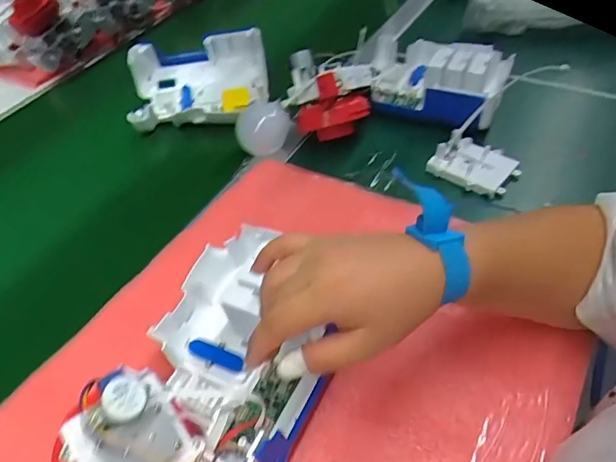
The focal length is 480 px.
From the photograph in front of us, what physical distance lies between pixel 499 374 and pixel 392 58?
1.683 ft

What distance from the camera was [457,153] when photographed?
530 millimetres

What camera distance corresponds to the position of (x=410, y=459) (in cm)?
33.4

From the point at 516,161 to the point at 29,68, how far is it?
0.747 m

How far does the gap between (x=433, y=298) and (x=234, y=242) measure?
21.6 cm

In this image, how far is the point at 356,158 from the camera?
1.852ft

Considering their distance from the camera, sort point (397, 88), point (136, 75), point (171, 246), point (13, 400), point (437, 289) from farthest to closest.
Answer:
point (136, 75)
point (397, 88)
point (171, 246)
point (13, 400)
point (437, 289)

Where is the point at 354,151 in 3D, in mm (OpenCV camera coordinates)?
(55, -93, 560)

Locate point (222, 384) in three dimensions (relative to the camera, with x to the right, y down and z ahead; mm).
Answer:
(-66, 118, 368)

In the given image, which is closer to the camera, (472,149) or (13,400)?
(13,400)

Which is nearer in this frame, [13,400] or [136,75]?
[13,400]

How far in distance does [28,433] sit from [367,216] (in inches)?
13.54

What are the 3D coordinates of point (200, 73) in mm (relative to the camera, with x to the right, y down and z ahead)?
(-165, -241, 727)

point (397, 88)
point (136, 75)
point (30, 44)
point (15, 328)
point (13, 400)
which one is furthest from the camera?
point (15, 328)

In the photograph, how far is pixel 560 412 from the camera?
0.341 m

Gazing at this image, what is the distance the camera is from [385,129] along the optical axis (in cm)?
56.9

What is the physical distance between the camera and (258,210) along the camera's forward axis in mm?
483

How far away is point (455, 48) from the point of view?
581mm

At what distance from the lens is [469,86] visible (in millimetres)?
536

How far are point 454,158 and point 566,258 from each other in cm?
22.7

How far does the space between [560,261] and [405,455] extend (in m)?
0.169

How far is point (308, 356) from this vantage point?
27.8cm

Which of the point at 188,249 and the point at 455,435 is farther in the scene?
the point at 188,249
